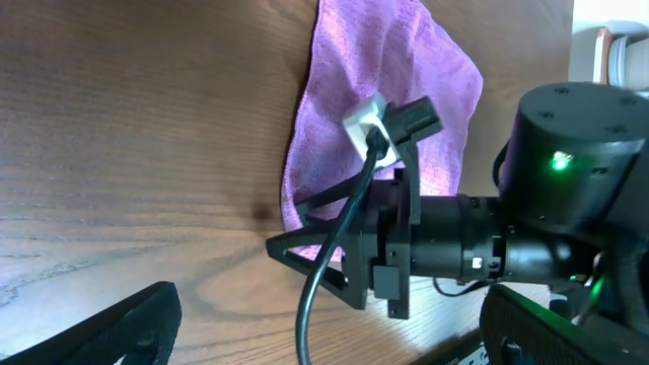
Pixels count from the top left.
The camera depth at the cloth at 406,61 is 15 inches.
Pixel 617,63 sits 39 inches from the camera.
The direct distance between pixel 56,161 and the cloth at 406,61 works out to 13 inches.
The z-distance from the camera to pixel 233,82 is 10 inches.
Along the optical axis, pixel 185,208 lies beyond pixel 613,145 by 4 inches.
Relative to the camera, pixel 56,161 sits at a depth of 7 inches.
